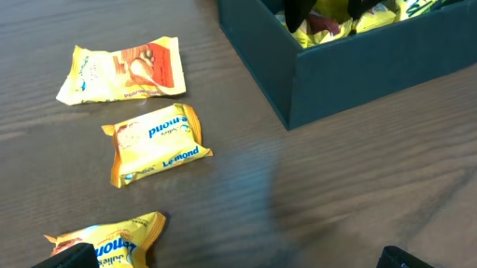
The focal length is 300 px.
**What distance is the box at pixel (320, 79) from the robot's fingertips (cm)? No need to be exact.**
about 17cm

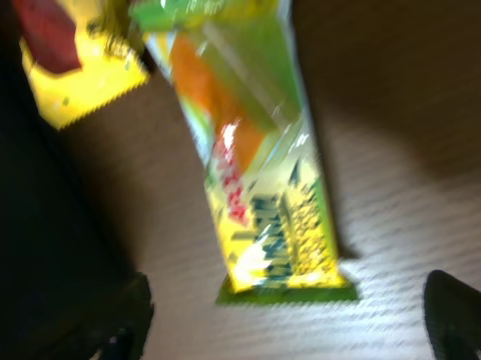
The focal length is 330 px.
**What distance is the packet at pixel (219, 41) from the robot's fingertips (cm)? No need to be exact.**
about 8cm

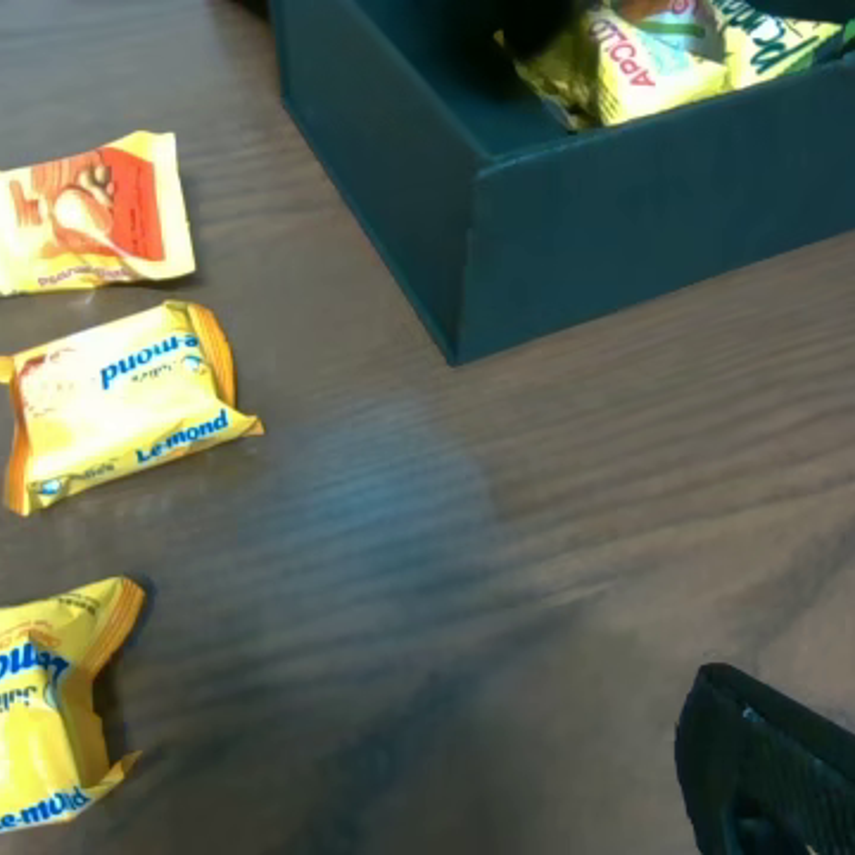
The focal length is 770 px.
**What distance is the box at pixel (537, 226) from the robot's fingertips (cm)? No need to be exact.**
about 17cm

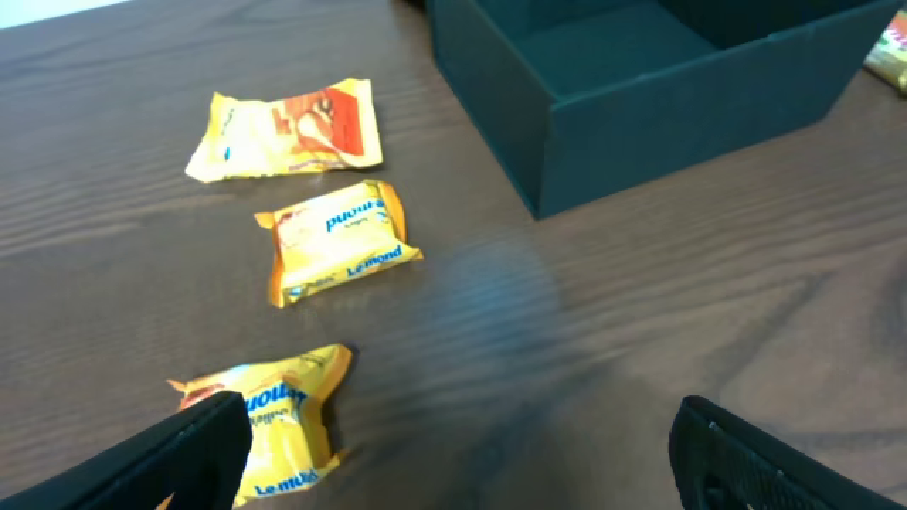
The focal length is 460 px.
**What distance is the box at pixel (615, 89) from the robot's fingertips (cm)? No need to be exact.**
about 17cm

